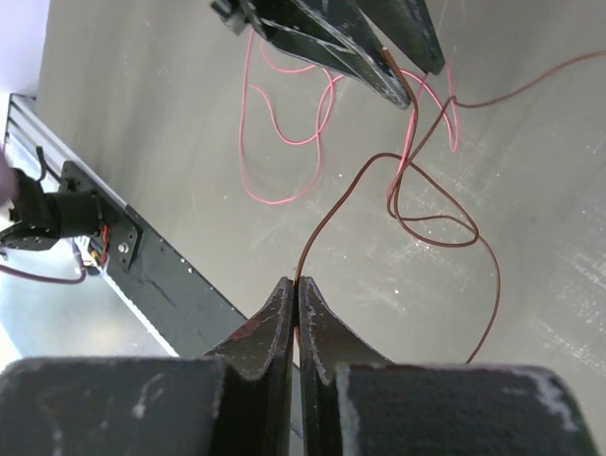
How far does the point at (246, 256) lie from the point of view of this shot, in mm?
approximately 418 millimeters
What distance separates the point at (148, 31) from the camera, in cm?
approximately 46.5 centimeters
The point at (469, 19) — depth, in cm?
approximately 27.4 centimeters
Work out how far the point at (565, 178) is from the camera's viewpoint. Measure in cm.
approximately 25.3 centimeters
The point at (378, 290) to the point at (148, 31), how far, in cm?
approximately 40.6 centimeters
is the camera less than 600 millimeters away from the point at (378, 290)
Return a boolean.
true
